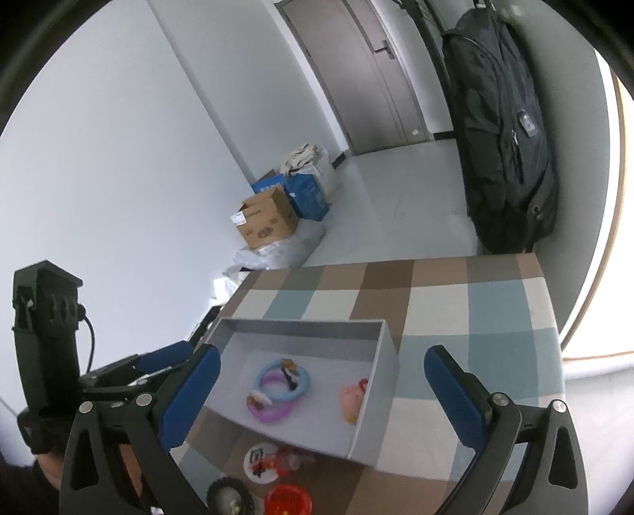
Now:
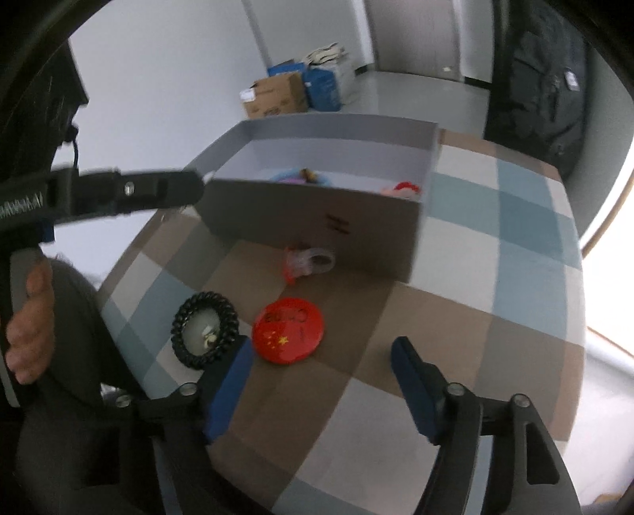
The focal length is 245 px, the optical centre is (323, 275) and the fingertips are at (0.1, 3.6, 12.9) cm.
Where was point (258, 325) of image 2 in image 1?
[268, 502]
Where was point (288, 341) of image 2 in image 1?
[288, 513]
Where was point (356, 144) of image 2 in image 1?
[320, 340]
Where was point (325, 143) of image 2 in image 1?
[295, 339]
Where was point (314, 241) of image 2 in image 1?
[296, 447]
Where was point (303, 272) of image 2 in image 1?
[291, 469]
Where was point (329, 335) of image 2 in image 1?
[317, 509]
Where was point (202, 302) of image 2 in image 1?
[225, 485]
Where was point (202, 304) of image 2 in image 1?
[225, 486]
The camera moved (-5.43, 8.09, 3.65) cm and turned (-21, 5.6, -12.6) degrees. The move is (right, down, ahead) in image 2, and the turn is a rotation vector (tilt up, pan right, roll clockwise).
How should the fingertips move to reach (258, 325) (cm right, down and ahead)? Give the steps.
Same point in image 1: (268, 502)
Lens distortion: too large to triangulate
Depth ≈ 13.9 cm
Right of the camera ≈ -3.8 cm
Down from the camera ≈ 3.0 cm
From the fingertips = (right, down, depth) - fingertips = (-3.8, 3.0, 13.9) - (0.1, 3.6, 12.9) = (-3.9, -0.6, 1.0) cm
Would closing now pinch that exact spot? maybe
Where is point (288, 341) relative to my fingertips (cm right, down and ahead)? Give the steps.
Same point in image 1: (288, 513)
Lens distortion: too large to triangulate
Depth ≈ 12.9 cm
Right of the camera = (x - centre x) * depth / focal length = (288 - 323) * 12.9 / 245 = -1.8 cm
Down from the camera = (y - centre y) * depth / focal length = (341 - 275) * 12.9 / 245 = 3.5 cm
From the fingertips = (right, down, depth) - fingertips = (-1.8, 3.5, 12.9) - (0.1, 3.6, 12.9) = (-1.9, -0.1, 0.0) cm
Would closing now pinch that exact spot? maybe
